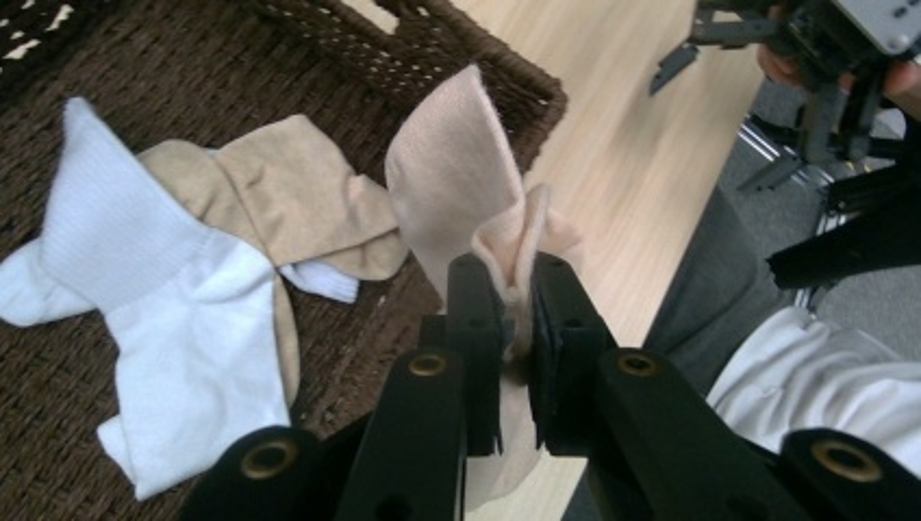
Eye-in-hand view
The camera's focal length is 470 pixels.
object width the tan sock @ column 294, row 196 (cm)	7
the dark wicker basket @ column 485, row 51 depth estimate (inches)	9
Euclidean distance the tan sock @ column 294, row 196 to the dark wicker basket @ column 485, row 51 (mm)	137
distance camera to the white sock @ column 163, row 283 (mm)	252
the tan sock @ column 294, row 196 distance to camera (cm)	28
